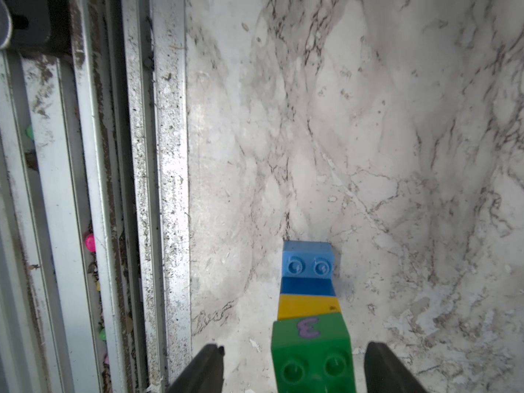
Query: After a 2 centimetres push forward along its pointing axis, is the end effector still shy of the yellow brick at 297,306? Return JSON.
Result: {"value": true}
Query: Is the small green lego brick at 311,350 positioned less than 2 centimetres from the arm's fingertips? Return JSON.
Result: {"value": true}
